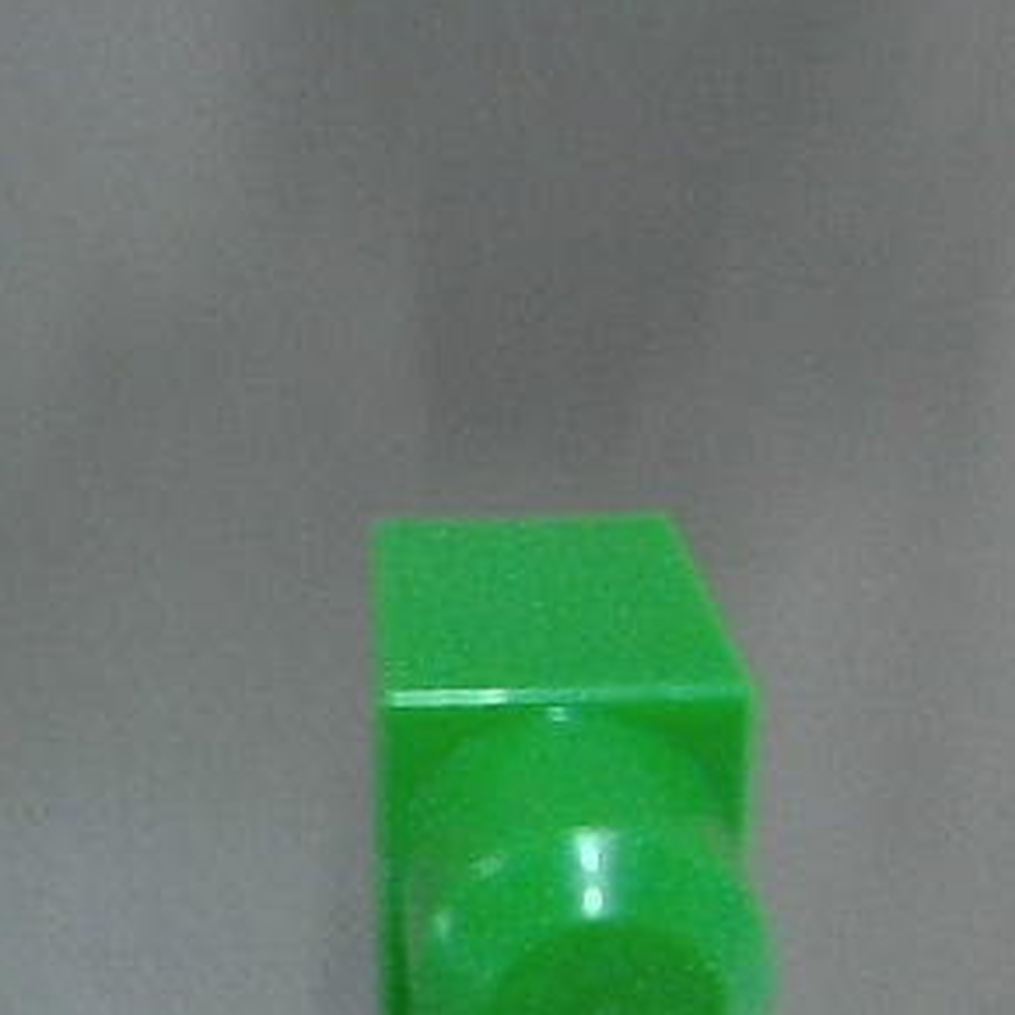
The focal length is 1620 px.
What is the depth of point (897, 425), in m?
0.275
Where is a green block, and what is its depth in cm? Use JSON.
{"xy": [572, 936], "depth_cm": 10.8}
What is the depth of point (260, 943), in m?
0.276
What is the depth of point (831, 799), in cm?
27.5
